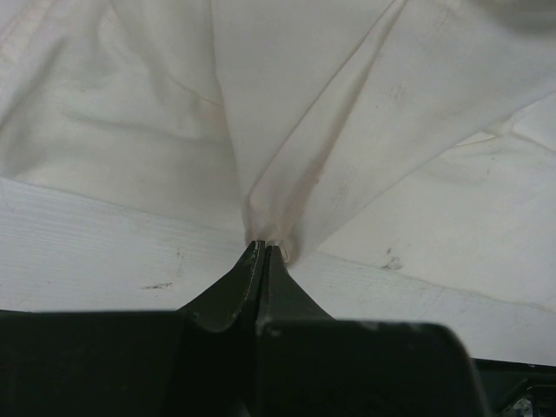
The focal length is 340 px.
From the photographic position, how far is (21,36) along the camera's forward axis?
0.421ft

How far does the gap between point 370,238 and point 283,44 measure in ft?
0.440

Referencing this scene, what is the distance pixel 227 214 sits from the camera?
0.632ft

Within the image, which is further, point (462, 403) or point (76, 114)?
point (76, 114)

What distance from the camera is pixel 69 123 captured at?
148 millimetres

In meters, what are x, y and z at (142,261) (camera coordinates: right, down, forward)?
(-0.078, 0.029, 0.200)

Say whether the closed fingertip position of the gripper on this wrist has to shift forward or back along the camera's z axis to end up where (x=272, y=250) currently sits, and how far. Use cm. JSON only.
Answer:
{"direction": "back", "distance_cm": 1.9}

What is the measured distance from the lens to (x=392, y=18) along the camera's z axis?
150 millimetres

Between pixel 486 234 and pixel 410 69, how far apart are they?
152mm

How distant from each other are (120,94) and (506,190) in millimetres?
241

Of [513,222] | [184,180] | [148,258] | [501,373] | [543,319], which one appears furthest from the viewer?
[501,373]

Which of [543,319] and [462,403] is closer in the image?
[462,403]

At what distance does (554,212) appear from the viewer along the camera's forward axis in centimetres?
25.2

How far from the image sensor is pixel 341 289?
0.250 metres

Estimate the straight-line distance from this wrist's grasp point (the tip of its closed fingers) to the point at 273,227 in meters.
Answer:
0.026

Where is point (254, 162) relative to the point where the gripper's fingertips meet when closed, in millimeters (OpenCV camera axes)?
(-6, -42, 23)

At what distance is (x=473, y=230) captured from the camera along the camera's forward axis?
24.4 centimetres

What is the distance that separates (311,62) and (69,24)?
0.098m

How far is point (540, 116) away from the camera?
0.200 m

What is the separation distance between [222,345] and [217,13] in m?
0.134

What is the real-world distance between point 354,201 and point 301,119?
0.178ft

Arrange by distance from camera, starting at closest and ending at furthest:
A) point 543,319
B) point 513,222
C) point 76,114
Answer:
point 76,114, point 513,222, point 543,319

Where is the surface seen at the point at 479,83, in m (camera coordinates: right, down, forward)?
(0.099, -0.063, 0.164)

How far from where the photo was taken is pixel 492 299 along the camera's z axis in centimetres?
29.9

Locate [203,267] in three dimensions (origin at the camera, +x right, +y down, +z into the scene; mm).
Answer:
(-45, 34, 212)

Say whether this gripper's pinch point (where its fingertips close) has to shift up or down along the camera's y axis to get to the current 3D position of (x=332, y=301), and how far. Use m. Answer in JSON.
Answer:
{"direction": "down", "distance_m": 0.049}

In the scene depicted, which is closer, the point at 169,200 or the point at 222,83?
the point at 222,83
